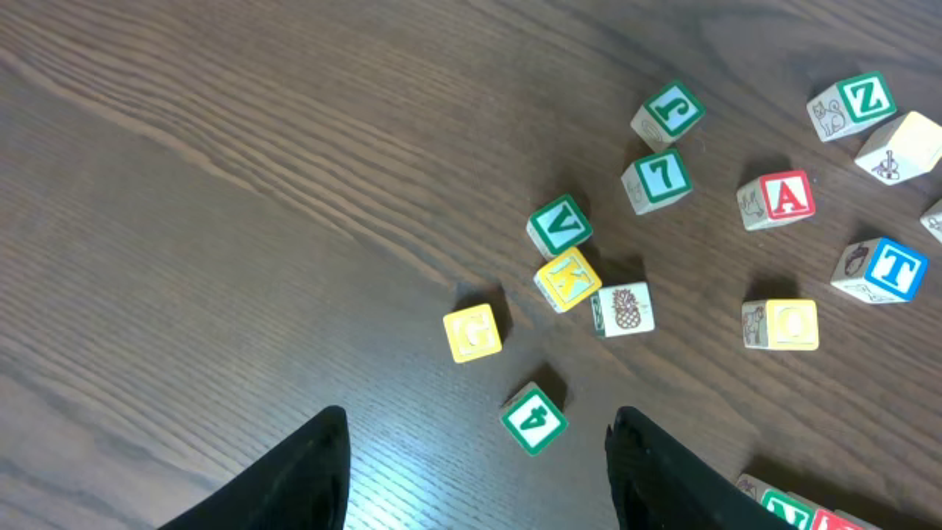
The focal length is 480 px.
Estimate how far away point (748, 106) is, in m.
0.335
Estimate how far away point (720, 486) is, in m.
0.065
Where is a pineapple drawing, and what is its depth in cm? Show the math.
Location: (623, 301)
Opposite edges: (621, 289), (630, 327)
Size in the image = sqrt((630 - 621)^2 + (327 - 289)^2) = 39 px
Real size: about 2.4 cm
Depth = focal length * real size / size in the image = 480 * 2.4 / 39 = 29.5 cm
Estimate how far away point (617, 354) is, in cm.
31.6
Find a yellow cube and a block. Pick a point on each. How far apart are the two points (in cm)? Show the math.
Yellow cube: at (473, 331), depth: about 29.2 cm
Block: at (855, 103), depth: about 30.1 cm
Gap in the image plane: about 28.3 cm
Depth gap = 30.1 - 29.2 = 0.9 cm
Distance = sqrt(gap in the image plane^2 + depth gap^2) = sqrt(28.3^2 + 0.9^2) = 28.3 cm
